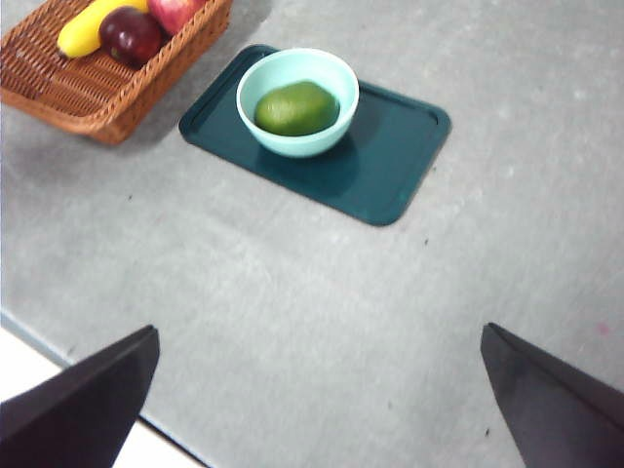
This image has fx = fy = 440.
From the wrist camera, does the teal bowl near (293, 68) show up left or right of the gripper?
left

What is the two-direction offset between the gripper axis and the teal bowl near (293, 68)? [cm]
left: 2.7; up: 6.6

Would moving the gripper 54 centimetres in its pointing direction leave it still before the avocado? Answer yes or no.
no

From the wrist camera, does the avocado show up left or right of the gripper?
left

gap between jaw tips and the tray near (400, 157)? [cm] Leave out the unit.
36.2

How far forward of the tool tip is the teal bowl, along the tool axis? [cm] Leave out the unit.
39.1

